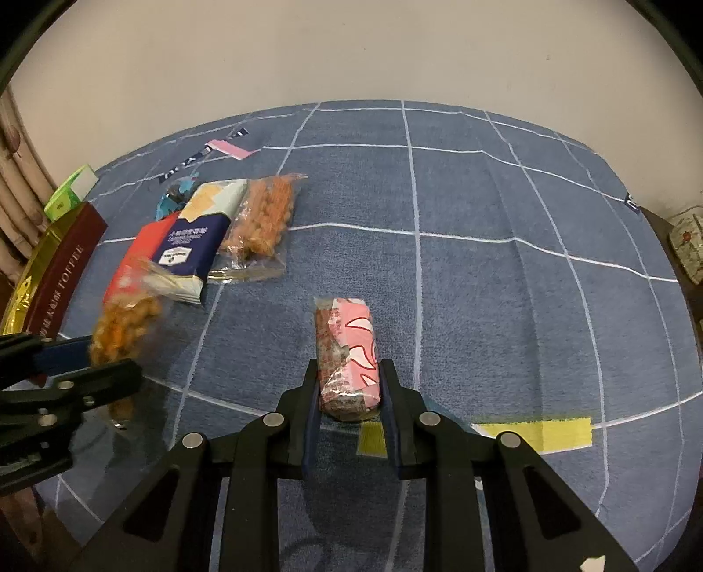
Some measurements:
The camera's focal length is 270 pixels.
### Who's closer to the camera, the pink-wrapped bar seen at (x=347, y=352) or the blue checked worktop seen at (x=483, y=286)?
pink-wrapped bar

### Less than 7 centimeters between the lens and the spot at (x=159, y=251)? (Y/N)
N

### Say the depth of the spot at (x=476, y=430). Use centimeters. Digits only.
10.9

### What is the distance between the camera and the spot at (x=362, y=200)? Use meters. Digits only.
0.198

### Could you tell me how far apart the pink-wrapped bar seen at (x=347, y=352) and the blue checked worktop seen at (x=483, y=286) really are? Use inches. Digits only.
3.8

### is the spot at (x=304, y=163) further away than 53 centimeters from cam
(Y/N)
N

